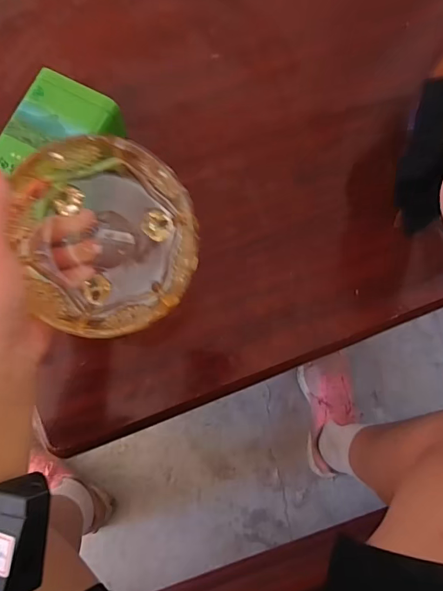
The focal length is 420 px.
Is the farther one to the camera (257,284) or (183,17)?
(183,17)

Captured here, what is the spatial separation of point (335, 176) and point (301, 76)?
0.127 metres

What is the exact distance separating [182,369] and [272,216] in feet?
0.623

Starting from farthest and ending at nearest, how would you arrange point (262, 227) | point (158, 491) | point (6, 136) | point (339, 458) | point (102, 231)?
point (158, 491) → point (339, 458) → point (262, 227) → point (6, 136) → point (102, 231)

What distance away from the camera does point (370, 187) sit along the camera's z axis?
455 millimetres

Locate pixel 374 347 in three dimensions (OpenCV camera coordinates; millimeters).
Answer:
(321, 109, 874)

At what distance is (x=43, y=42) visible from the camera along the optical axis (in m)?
0.471

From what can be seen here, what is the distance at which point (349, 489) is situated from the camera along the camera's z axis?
2.787ft

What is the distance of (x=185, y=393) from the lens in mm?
430

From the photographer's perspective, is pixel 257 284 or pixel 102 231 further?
pixel 257 284

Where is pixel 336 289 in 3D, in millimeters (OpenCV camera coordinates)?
(124, -6, 449)

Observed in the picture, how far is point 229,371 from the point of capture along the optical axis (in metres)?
0.432

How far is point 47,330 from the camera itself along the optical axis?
303 millimetres

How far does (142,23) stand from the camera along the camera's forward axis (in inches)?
19.13

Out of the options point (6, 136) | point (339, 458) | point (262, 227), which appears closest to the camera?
point (6, 136)

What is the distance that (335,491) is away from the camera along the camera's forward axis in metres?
0.853

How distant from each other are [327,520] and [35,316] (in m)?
0.775

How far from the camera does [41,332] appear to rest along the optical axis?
0.981 feet

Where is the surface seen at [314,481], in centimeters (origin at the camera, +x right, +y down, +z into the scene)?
(19.4, 38.6, 86.1)

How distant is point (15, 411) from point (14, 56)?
1.318 ft

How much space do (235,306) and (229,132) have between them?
0.198m

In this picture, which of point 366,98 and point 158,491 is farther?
point 158,491

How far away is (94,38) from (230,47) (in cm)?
15.6
